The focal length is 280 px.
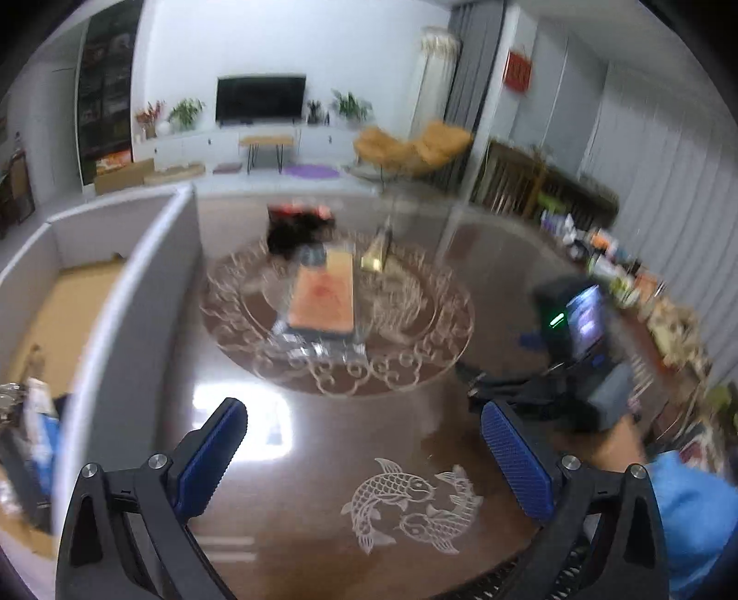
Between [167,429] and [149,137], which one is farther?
[149,137]

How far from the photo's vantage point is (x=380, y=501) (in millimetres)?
184

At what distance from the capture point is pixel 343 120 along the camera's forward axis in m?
2.297

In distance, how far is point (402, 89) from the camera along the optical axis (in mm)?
2109

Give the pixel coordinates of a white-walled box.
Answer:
[139,296]

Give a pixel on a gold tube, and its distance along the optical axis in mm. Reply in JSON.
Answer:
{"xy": [376, 252], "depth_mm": 432}

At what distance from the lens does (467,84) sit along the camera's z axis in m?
1.923

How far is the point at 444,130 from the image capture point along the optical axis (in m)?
1.904

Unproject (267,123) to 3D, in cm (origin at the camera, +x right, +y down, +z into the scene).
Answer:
(-90.2, -184.8, 216.8)

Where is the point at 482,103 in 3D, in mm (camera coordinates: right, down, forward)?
(1173, -2079, 2017)

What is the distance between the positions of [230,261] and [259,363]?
0.641 ft

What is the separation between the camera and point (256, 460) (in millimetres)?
190

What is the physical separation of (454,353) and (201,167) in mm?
2988

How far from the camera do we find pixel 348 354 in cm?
28.7

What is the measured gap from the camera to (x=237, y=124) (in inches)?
82.85

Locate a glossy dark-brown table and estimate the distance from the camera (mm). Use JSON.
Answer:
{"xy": [323, 429], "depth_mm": 222}

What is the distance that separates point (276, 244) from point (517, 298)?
0.403 meters

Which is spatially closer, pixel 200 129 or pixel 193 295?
pixel 193 295

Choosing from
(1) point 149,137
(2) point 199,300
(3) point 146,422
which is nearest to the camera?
(3) point 146,422
